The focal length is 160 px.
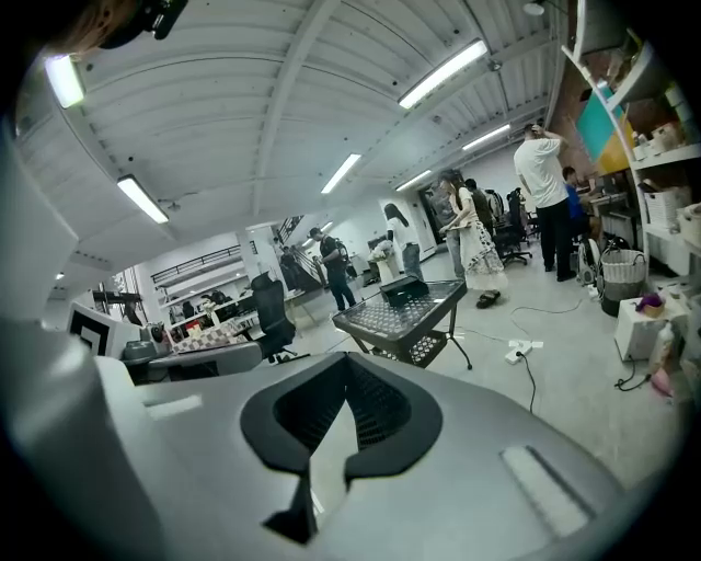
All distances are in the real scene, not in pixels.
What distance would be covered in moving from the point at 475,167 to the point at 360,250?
15.107 ft

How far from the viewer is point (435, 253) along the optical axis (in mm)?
5694

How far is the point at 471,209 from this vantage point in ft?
4.716

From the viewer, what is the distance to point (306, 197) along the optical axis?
4059 mm

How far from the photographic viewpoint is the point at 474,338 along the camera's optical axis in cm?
118.3

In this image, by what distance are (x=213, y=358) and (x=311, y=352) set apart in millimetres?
2271

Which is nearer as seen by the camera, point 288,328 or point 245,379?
point 245,379

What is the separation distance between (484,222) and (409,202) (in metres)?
3.638

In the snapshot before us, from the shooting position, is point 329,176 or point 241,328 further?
point 329,176

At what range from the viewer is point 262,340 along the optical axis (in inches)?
62.50

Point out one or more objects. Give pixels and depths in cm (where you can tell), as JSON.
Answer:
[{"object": "box", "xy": [403, 290]}, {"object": "table", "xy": [408, 320], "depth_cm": 69.4}]

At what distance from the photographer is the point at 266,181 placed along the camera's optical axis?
267.1 cm

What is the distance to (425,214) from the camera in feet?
18.324

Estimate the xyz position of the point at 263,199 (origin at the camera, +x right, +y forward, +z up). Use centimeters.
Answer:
(-192.8, 327.6, 167.5)

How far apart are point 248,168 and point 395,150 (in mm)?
2995

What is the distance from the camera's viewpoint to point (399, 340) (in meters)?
0.564

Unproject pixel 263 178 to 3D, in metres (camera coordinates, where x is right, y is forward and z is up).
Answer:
(-1.428, 2.333, 1.604)

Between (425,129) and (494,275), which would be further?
(425,129)
